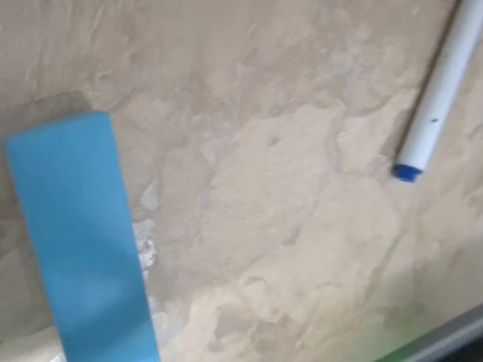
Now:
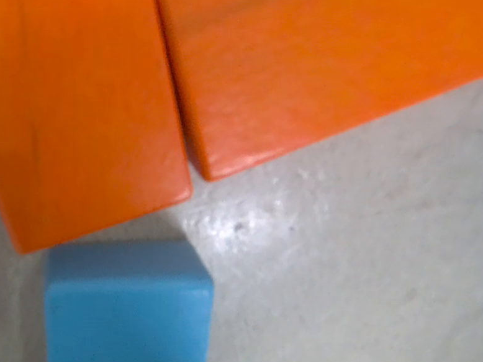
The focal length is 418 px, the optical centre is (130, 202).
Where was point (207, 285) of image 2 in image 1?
moved
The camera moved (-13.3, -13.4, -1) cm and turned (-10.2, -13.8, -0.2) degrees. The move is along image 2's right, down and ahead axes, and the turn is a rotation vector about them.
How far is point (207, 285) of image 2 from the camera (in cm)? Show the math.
Match in image 1: it moved, so can't triangulate
Depth ~ 7.3 cm
